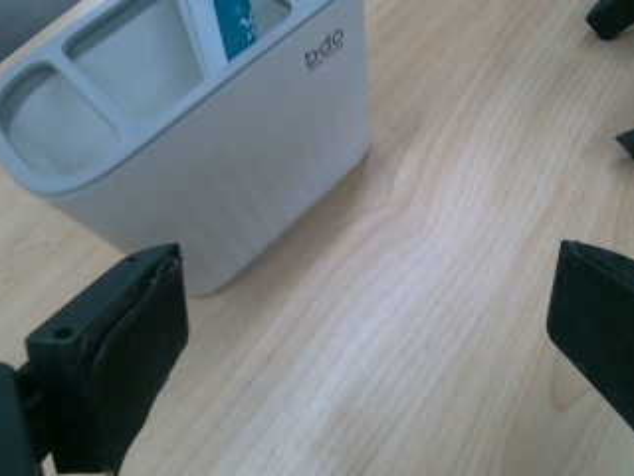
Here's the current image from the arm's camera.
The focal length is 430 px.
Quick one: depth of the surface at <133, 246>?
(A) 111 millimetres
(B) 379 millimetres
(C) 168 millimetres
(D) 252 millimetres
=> C
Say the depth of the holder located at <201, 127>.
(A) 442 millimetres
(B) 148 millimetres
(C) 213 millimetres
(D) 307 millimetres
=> B
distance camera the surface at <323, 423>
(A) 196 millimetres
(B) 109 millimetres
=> A
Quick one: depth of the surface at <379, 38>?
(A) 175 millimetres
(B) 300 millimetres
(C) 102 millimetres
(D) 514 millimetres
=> B
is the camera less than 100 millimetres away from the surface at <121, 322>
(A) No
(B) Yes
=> B
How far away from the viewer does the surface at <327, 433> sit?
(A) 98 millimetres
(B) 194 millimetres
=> B
